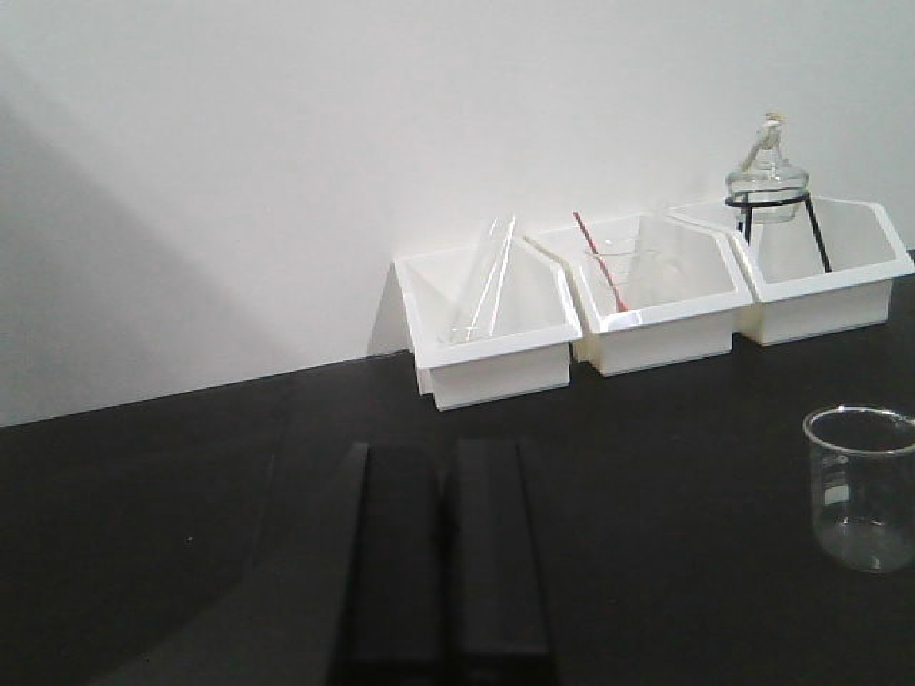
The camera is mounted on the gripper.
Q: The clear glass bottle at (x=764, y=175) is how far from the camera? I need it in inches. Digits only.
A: 28.0
